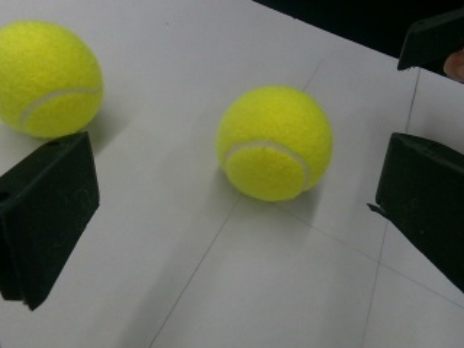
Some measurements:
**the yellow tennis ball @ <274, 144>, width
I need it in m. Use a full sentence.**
A gripper closing on the yellow tennis ball @ <274, 144> needs an opening of about 0.062 m.

